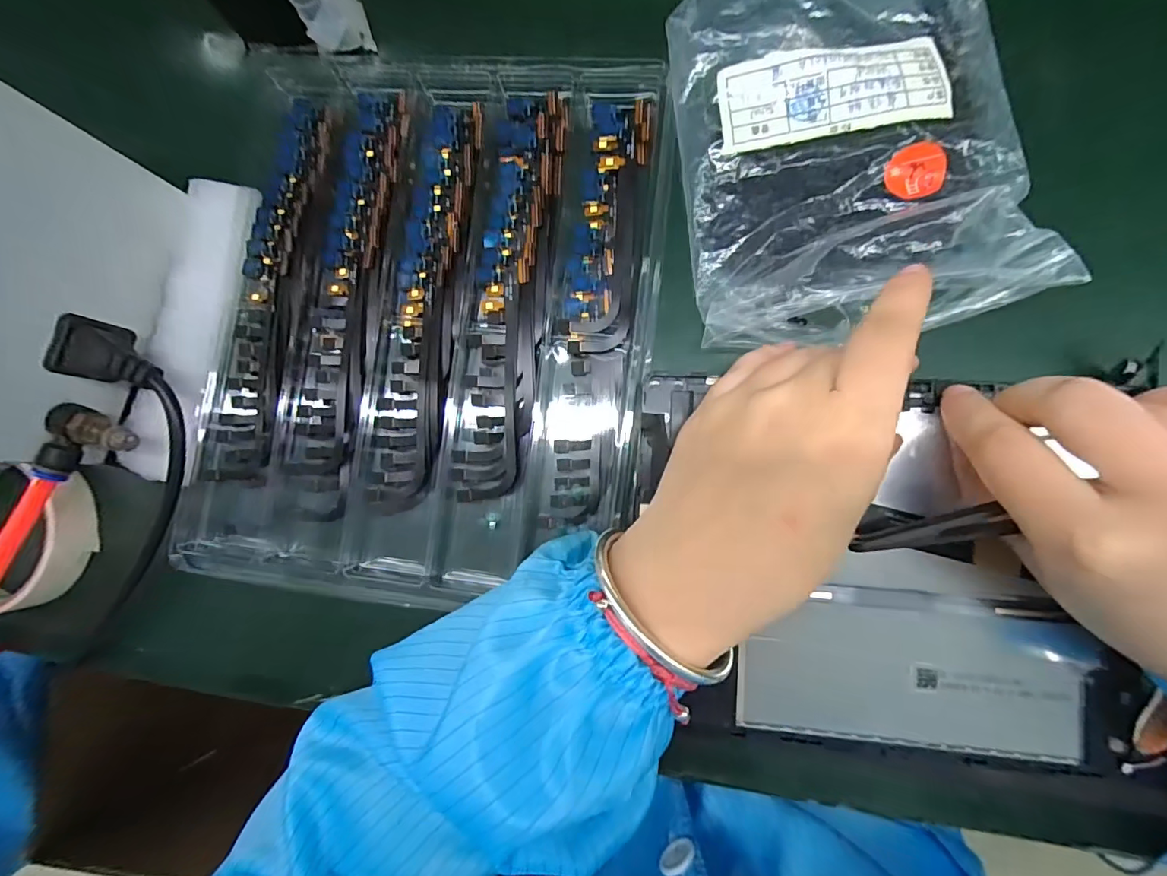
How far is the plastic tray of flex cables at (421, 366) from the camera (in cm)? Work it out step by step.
Edges: (425, 59), (425, 606)
True size ≈ 26.7 cm
Size in pixels = 606 − 59 = 547 px
Focal length ≈ 490 px
Depth = focal length × true size ÷ size in pixels = 490 × 26.7 ÷ 547 = 23.9 cm
